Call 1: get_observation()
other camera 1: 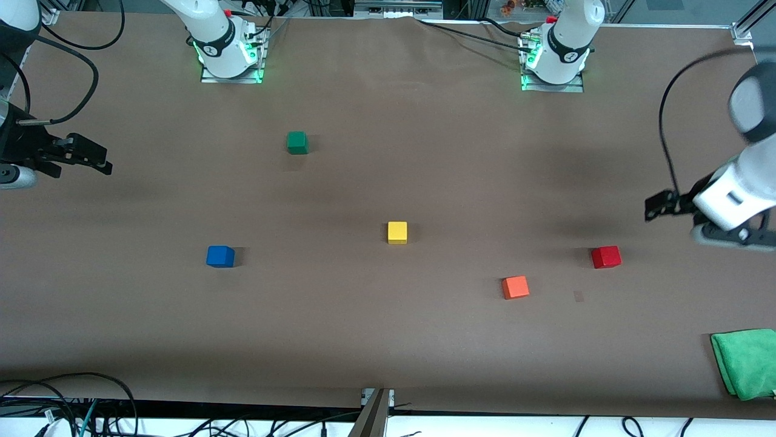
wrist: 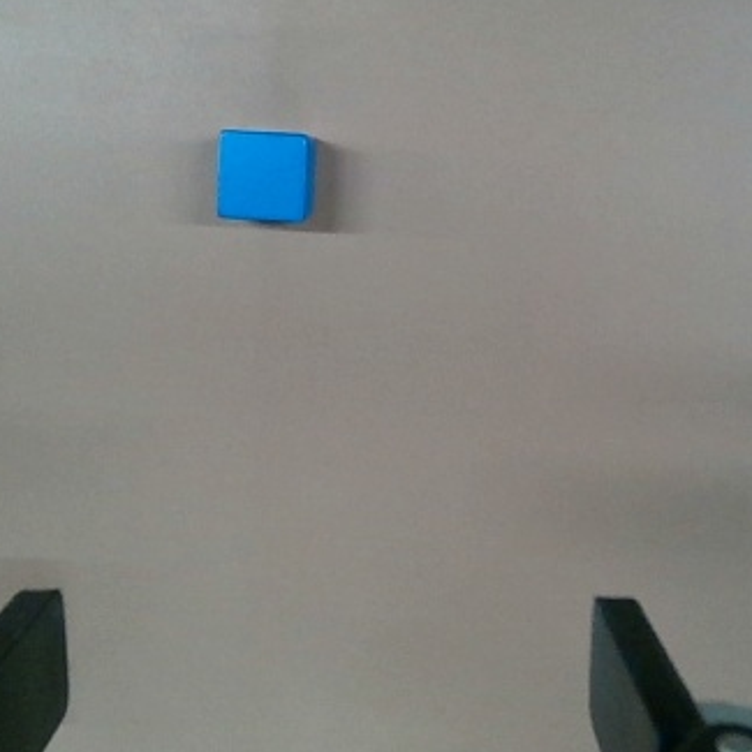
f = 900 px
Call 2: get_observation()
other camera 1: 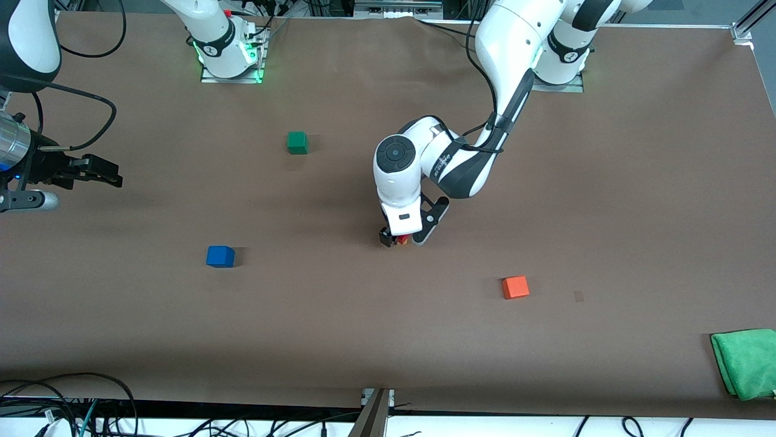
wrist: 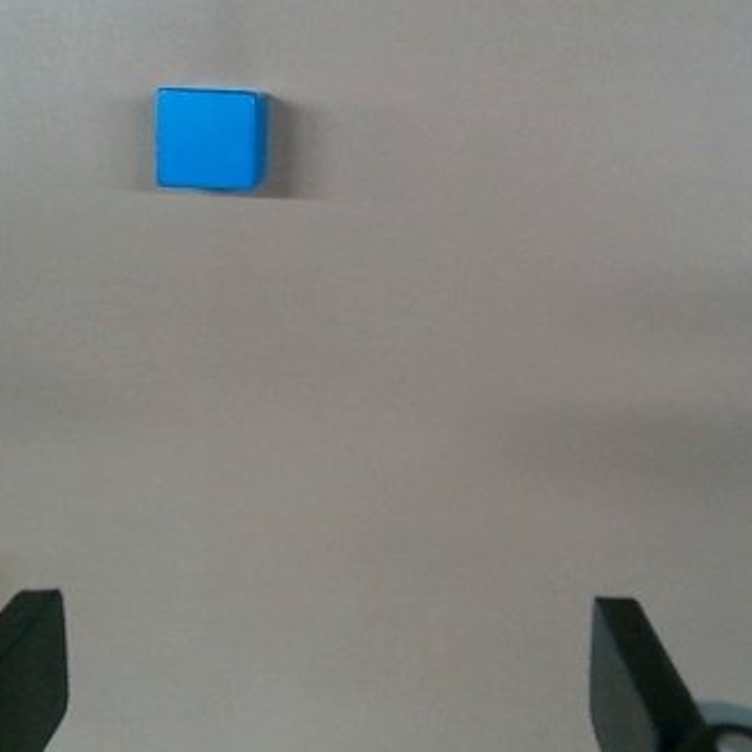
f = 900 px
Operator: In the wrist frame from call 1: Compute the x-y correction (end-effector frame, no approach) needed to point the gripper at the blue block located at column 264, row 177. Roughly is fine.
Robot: Left: 6 cm and up: 8 cm.
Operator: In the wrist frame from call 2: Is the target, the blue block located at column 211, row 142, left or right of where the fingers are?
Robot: Left.
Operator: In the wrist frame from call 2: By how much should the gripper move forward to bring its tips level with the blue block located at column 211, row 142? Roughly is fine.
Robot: 29 cm.
